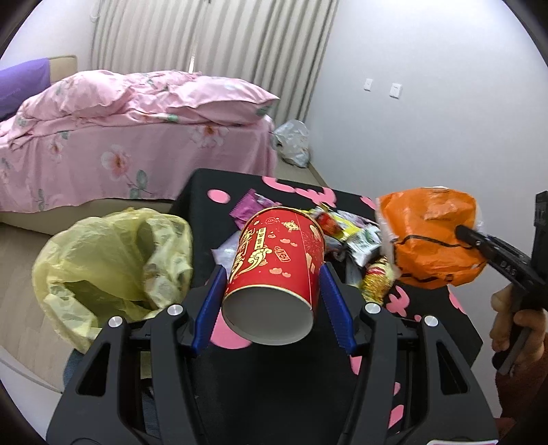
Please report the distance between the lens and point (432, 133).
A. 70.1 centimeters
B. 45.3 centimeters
A

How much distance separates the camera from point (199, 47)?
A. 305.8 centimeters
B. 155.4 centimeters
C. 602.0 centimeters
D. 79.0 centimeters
B

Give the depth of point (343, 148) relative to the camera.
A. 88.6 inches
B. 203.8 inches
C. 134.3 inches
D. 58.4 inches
D

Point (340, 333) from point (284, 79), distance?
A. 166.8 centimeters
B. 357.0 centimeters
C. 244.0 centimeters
C

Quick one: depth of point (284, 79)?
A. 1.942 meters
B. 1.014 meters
A

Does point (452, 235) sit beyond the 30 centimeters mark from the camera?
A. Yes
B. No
B

